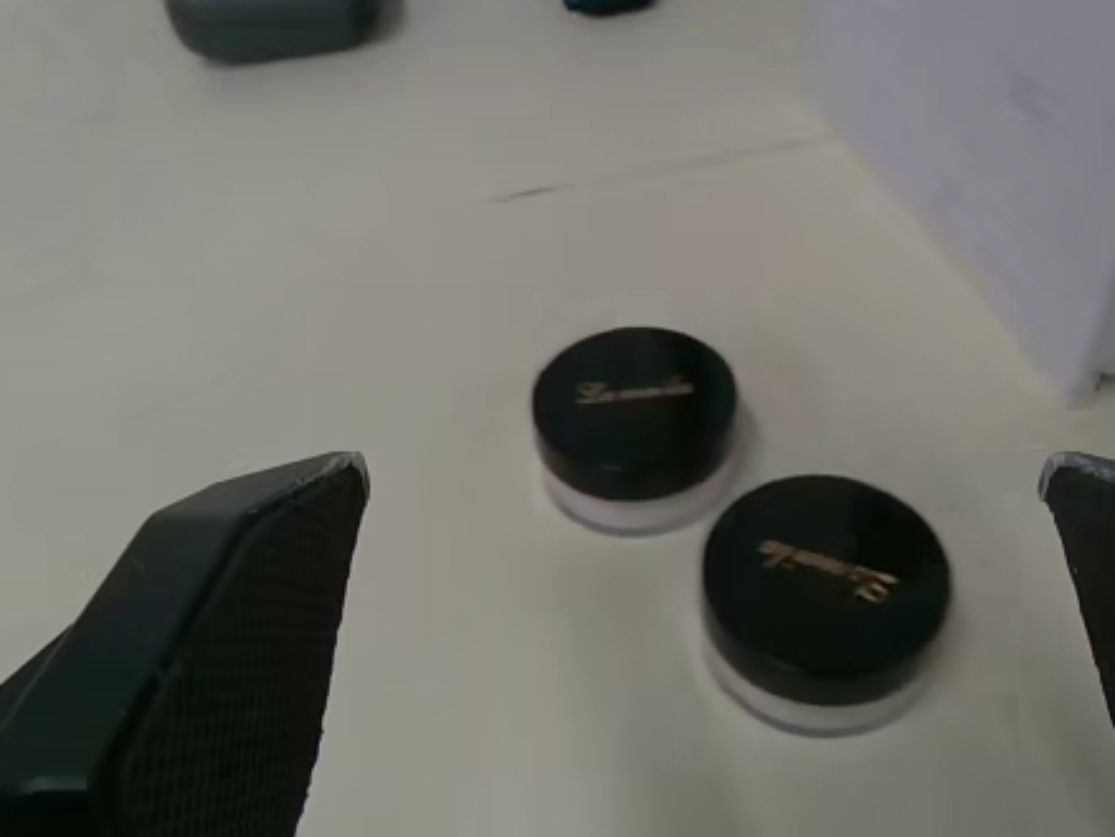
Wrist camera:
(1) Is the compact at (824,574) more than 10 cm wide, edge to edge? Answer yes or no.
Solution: No
